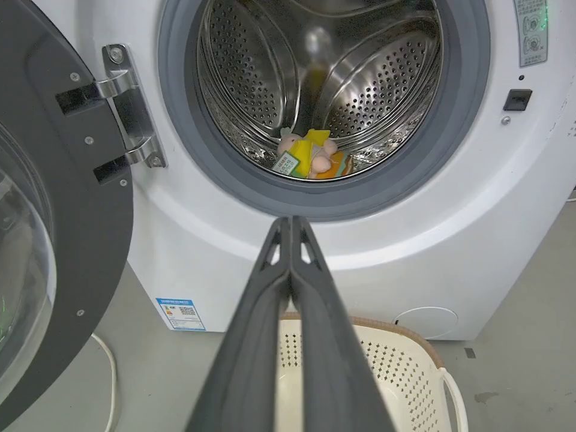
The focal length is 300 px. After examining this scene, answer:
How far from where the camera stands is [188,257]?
0.464 metres

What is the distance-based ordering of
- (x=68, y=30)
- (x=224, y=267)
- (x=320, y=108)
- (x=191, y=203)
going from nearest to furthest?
1. (x=68, y=30)
2. (x=191, y=203)
3. (x=224, y=267)
4. (x=320, y=108)

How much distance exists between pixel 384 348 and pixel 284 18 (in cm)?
65.8

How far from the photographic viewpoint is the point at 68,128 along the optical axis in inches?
10.54

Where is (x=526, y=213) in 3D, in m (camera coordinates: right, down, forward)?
(0.297, -0.002, 0.350)

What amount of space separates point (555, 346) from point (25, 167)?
2.874ft

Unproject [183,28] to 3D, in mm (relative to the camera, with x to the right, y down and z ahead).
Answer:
(-102, -182, 279)

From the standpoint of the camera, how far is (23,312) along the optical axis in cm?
26.1

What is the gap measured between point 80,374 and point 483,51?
33.10 inches

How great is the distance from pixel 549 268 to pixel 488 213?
1.771 ft

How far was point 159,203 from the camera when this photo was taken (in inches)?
15.94

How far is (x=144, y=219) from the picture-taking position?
1.380 feet

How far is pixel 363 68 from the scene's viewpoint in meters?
0.634

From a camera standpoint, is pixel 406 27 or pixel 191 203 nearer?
pixel 191 203

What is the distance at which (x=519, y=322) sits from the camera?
60.0 centimetres

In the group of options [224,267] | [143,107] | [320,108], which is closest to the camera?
[143,107]

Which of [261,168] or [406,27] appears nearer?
[261,168]

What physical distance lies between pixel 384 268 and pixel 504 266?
17.2 centimetres

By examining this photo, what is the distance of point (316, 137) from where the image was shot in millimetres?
594

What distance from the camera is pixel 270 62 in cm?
62.5

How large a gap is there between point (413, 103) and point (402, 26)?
16.0 centimetres

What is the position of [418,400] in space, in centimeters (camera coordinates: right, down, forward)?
(20.4, 29.1, 45.4)

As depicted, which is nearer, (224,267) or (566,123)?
(566,123)
